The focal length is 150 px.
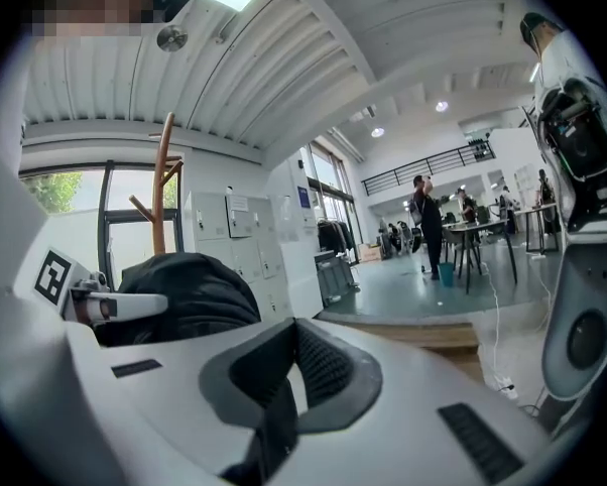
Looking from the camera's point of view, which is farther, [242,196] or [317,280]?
[317,280]

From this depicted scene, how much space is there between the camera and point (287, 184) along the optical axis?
9.151 ft

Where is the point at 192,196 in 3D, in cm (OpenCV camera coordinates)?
(-95.3, -40.4, 109.3)

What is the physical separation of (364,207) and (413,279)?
4.460m

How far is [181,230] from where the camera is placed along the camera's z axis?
1.518m

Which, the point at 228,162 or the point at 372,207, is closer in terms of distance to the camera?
the point at 228,162

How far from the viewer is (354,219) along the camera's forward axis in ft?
19.086

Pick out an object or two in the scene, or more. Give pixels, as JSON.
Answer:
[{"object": "backpack", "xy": [186, 286]}]

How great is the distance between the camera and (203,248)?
1.113 metres

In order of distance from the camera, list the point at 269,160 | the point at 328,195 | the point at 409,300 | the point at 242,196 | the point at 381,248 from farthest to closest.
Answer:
the point at 381,248
the point at 328,195
the point at 269,160
the point at 409,300
the point at 242,196

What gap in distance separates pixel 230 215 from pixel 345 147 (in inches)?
244.11

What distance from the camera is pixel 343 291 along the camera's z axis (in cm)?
257.4

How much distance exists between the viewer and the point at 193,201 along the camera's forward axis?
1096 mm

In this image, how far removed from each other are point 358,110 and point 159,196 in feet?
6.922

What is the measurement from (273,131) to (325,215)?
2.685 meters

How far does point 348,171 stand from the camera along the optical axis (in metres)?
6.125

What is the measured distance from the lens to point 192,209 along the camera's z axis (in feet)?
3.555

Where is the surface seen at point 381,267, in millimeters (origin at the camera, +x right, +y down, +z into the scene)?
(2125, 671, 3866)
